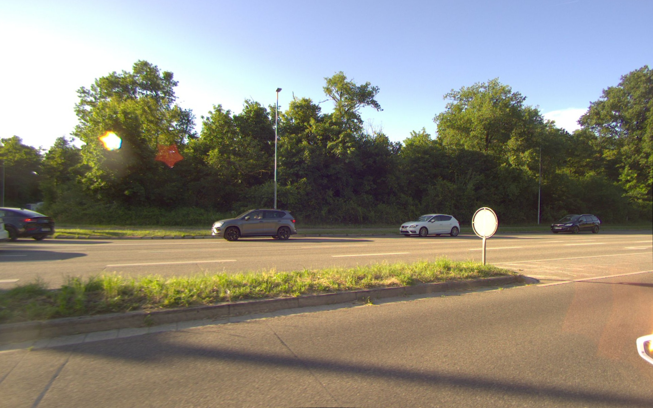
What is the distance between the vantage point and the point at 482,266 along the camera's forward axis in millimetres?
7519

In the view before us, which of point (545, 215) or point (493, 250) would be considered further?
point (545, 215)

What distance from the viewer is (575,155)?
52570mm

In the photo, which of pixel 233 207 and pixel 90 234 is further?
pixel 233 207

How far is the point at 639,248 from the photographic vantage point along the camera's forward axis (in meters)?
13.7

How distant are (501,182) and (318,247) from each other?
97.7 feet

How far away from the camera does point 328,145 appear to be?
103ft

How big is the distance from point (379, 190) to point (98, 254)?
89.9ft

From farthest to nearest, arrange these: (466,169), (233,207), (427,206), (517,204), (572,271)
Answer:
(517,204), (466,169), (427,206), (233,207), (572,271)

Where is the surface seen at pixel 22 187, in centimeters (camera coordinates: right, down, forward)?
(-6941, -420, 7579)

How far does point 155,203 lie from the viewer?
26.8m

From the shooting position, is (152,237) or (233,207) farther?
(233,207)

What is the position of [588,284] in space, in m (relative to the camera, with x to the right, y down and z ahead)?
(5.38, 1.55, 6.95)

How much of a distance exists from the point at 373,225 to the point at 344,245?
49.6 ft

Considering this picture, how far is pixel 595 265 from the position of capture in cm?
934

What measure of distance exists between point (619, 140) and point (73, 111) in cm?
7747

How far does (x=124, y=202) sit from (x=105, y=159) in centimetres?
356

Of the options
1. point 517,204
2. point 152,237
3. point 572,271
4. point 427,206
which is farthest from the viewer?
point 517,204

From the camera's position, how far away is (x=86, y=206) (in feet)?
84.0

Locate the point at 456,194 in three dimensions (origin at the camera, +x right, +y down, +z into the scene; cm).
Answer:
(1286, -114, 3381)

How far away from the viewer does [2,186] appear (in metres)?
74.9

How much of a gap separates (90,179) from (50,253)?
1890 cm

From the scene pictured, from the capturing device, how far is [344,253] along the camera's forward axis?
35.9 ft
